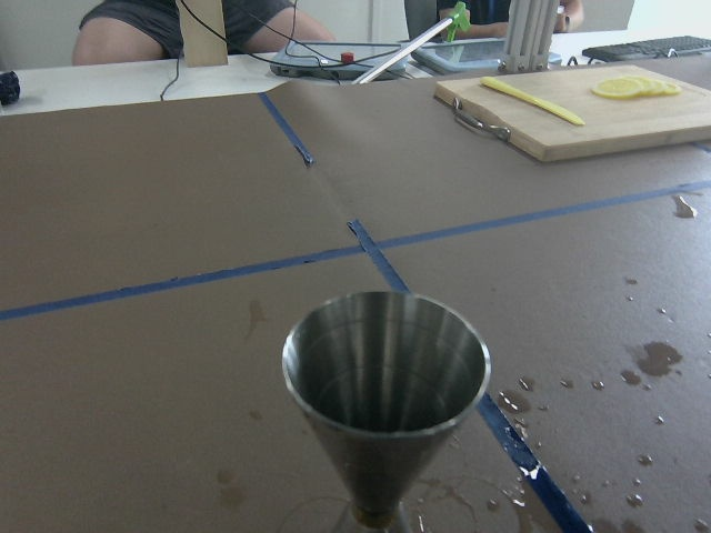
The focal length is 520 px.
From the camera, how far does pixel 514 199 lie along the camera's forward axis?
43.4cm

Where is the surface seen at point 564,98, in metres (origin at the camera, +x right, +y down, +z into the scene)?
(0.248, -0.203, 0.613)

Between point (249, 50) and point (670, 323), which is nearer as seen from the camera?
point (670, 323)

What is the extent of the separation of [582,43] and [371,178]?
1.325m

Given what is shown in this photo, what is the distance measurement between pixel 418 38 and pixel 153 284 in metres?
1.054

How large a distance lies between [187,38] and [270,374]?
42.99 inches

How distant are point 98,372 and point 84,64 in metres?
1.205

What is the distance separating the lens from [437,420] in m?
0.145

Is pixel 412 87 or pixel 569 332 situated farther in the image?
pixel 412 87

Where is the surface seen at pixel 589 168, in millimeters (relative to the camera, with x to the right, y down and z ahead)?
(220, -96, 487)

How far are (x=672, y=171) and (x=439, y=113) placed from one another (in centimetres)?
25.3

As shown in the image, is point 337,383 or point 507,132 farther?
point 507,132

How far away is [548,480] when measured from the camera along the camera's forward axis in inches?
8.67

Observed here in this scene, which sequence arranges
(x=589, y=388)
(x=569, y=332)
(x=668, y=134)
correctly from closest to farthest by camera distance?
(x=589, y=388)
(x=569, y=332)
(x=668, y=134)

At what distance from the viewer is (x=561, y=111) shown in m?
0.560

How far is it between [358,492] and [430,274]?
21.2cm

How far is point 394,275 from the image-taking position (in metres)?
0.341

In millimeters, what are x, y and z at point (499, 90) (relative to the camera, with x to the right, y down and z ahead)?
(175, -219, 630)

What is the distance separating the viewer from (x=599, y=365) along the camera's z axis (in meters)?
0.276

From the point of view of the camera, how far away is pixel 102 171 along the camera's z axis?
0.468 meters

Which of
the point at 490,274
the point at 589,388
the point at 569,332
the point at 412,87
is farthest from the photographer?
the point at 412,87

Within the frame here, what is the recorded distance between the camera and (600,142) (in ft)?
1.655

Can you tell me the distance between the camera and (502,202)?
1.403ft
